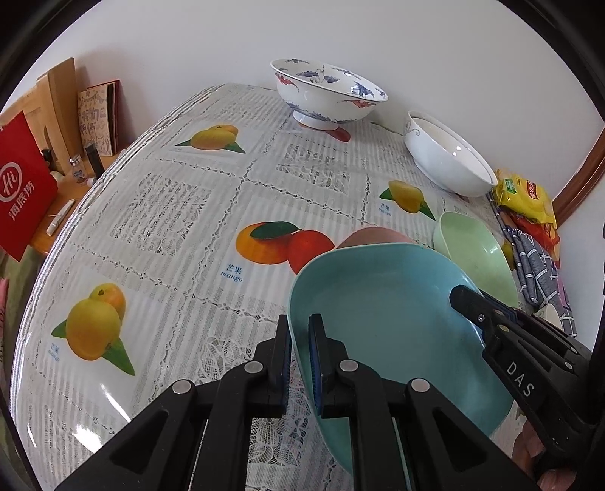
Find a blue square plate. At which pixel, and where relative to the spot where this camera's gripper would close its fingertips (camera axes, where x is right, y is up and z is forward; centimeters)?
(393, 321), offset (6.6, -0.6, 1.9)

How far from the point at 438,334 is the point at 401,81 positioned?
17.37 inches

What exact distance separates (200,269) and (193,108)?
0.932 feet

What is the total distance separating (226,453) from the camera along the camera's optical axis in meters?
0.040

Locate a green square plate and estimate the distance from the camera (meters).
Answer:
[477, 253], 0.255 meters

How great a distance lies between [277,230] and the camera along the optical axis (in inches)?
7.67

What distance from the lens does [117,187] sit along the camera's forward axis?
17.8 centimetres

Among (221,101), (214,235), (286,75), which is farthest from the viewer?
(221,101)

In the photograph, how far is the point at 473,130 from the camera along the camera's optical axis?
1.108ft

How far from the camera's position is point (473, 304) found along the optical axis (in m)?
0.126

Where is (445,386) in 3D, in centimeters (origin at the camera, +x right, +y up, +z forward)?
(9.9, -8.3, 11.8)

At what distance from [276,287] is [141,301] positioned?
102mm

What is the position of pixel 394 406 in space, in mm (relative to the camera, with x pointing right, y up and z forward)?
(32, -49, 64)

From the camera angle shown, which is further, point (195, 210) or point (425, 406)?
point (195, 210)

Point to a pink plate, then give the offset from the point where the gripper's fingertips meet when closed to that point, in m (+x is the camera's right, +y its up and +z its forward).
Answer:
[373,235], offset (0.059, 0.056, 0.046)

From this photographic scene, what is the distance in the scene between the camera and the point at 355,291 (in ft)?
0.502

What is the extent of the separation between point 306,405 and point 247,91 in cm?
46.8

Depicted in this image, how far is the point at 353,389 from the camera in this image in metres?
0.067

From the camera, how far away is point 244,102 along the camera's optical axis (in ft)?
1.013

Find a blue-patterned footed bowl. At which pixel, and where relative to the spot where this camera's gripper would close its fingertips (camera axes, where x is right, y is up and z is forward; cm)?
[326, 94], offset (3.3, 23.4, 9.2)

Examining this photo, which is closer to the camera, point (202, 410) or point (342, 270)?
point (202, 410)
